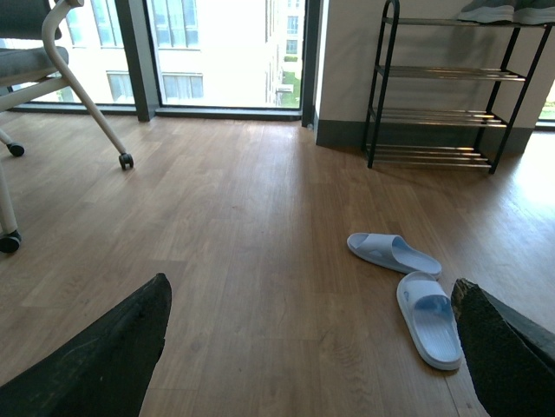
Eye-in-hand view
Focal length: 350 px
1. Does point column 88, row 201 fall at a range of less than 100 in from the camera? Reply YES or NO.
YES.
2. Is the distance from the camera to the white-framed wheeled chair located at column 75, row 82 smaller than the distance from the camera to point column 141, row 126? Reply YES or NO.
YES.
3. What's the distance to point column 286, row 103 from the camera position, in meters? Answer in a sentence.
Measured from the camera, point column 286, row 103 is 1.947 m away.
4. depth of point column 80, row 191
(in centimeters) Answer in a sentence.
The depth of point column 80, row 191 is 114.4 cm.
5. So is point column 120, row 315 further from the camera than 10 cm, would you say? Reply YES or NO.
NO.
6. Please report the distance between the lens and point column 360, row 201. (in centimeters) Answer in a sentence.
Point column 360, row 201 appears at a camera distance of 112.5 cm.
